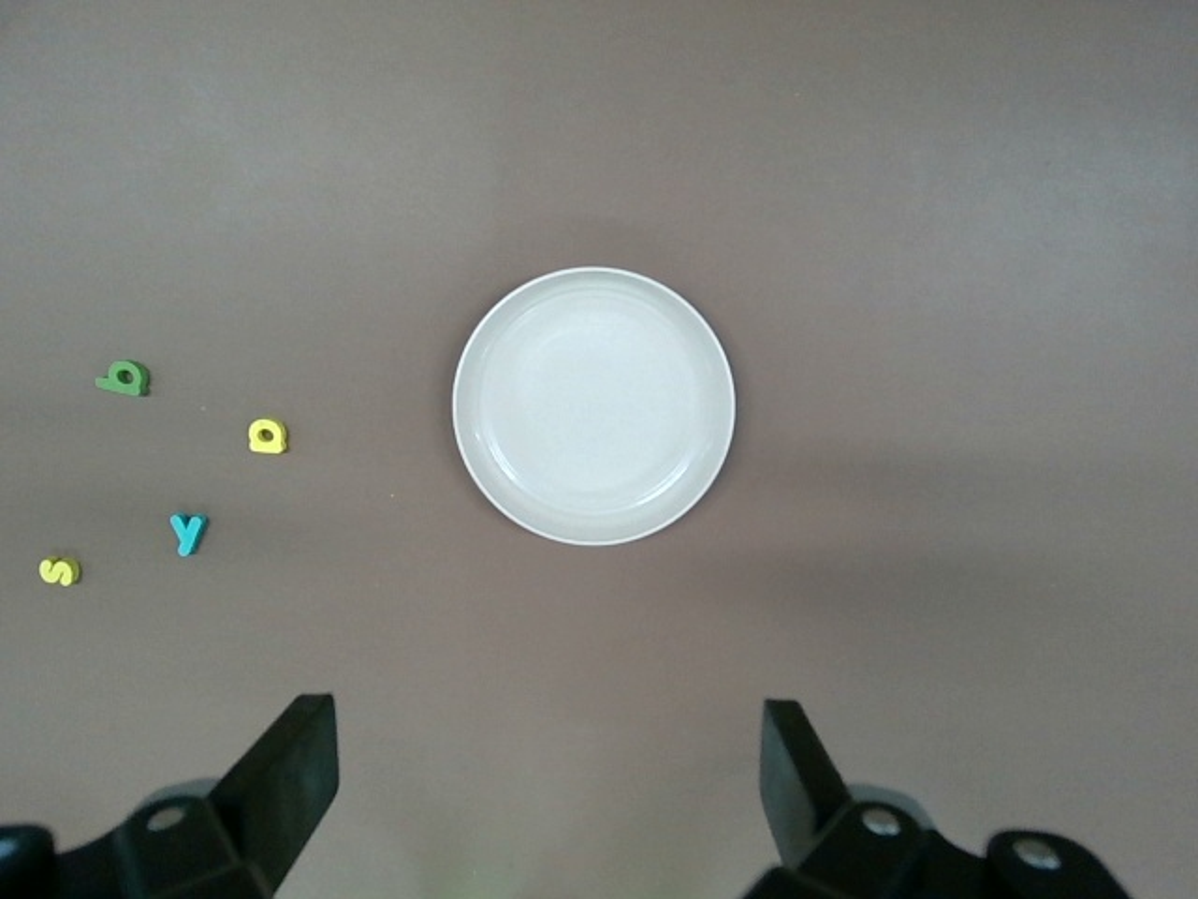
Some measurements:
Range to the beige plate at pixel [594, 403]? (in mm)
Answer:
528 millimeters
What's the beige plate at pixel [594, 403]'s width? (in mm)
Answer:
200 millimeters
